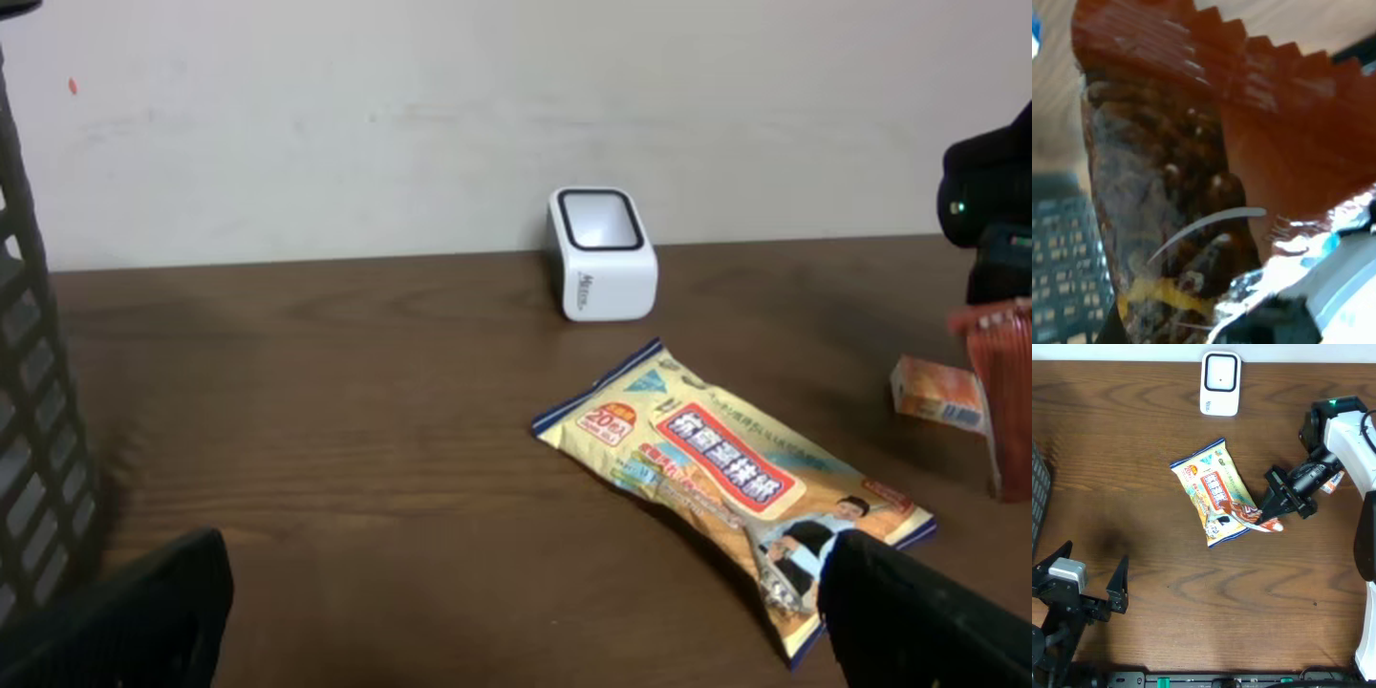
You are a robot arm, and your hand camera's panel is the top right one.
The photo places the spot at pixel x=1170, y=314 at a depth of 2.5 inches.
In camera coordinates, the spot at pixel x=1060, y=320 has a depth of 18.4 inches.
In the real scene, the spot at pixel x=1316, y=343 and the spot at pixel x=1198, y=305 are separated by 19.3 inches, point to point.
